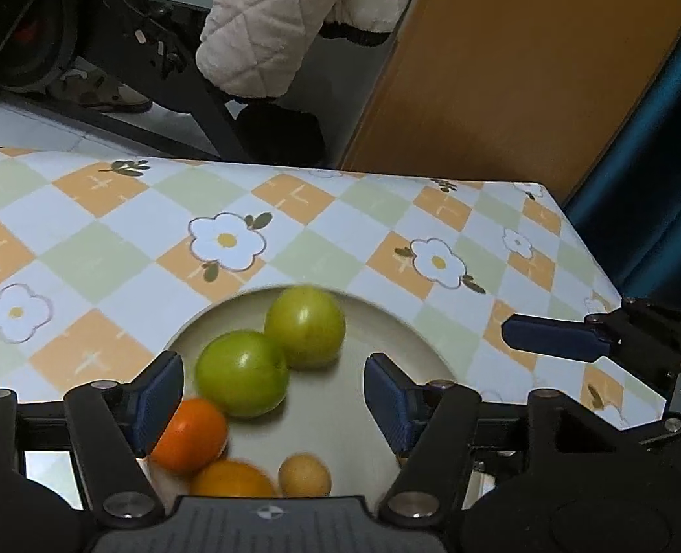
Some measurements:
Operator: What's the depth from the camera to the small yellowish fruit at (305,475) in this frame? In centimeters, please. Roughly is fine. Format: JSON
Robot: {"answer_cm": 23}
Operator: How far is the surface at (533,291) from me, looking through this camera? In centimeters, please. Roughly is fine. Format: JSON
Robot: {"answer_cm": 44}
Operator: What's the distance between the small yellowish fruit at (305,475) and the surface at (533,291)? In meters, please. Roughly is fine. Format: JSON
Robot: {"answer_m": 0.31}
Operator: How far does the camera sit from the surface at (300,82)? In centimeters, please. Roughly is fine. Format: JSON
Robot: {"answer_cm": 115}
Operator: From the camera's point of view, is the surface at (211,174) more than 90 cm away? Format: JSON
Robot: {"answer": false}
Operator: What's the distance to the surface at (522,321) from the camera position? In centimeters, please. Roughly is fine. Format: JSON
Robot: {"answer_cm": 23}
